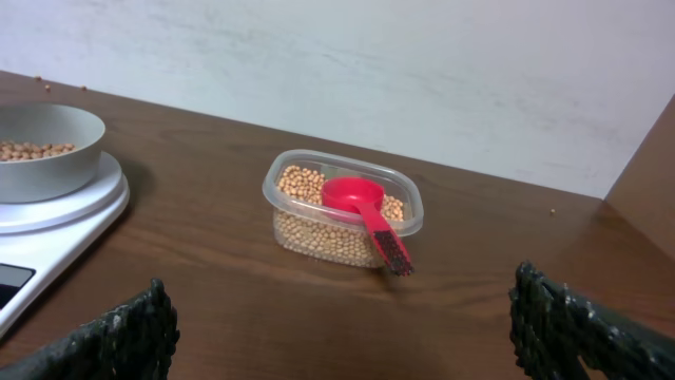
Along the gripper's pointing direction, would the bowl at (38,122) lie beyond a 400 mm advance? Return a boolean. -> false
Is the fingertip distance to the red plastic scoop shorter than 460 mm? Return a boolean. -> true
Give me the side offset to the bowl at (38,122), measured from the fingertips. Measure in mm. -> left: 290 mm
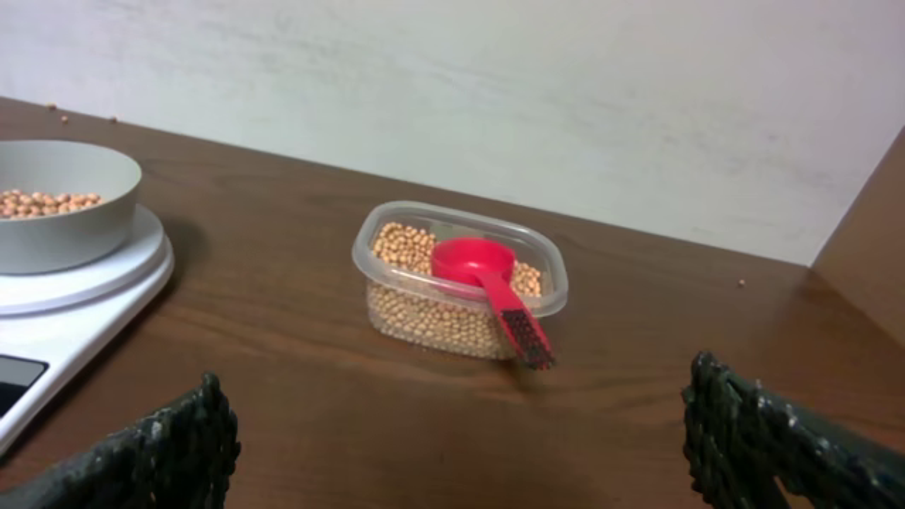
Along the gripper's pointing direction, would the bowl at (51,242) lie beyond a 100 mm advance? Return a boolean. -> true
Give me the side offset to the bowl at (51,242), measured from the fingertips. Measure in mm. -> left: 233 mm
